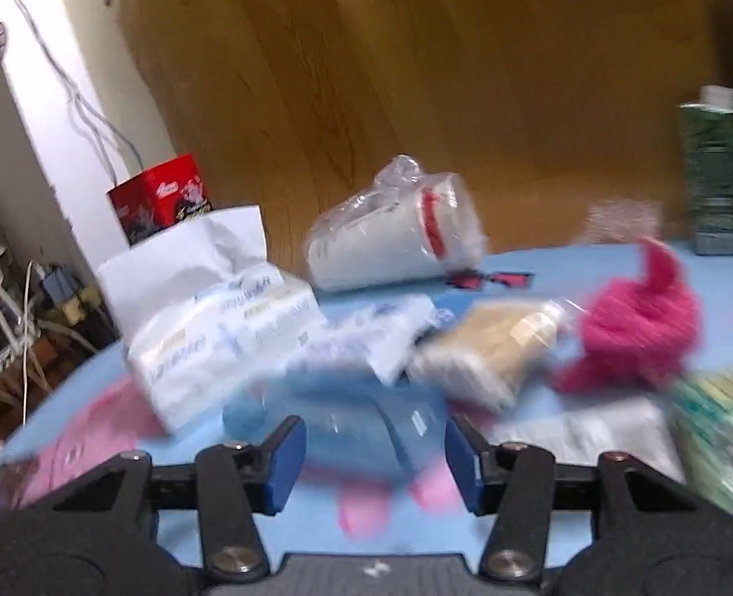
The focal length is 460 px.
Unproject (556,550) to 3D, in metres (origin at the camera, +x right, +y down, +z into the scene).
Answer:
(0.073, 0.096, 0.147)

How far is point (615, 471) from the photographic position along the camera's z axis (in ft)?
0.254

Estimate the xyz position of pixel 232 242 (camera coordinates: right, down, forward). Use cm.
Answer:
(-11.2, -4.7, 37.4)

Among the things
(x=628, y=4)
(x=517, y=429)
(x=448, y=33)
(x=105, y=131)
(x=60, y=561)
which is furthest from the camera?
(x=105, y=131)

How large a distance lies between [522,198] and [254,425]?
0.331 metres

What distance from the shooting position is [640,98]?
329 millimetres

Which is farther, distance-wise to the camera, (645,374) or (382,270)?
(382,270)

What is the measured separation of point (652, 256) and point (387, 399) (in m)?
0.149

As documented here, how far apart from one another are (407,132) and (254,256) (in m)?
0.211

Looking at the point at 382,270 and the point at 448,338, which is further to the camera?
the point at 382,270

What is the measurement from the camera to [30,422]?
1.467 ft

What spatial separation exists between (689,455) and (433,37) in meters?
0.405

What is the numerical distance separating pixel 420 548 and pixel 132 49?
0.723m

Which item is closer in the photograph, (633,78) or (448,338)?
(448,338)

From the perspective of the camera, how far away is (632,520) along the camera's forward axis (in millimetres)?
59

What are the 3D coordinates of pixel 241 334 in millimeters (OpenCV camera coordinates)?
(-95, 28, 344)

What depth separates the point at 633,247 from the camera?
0.337 metres

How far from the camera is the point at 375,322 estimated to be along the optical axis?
30.9 cm

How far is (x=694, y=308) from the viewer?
0.178 meters

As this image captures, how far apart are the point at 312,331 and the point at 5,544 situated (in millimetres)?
338

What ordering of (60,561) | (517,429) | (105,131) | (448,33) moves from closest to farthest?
(60,561), (517,429), (448,33), (105,131)

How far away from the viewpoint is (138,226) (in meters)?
0.485

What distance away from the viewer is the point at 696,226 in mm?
295
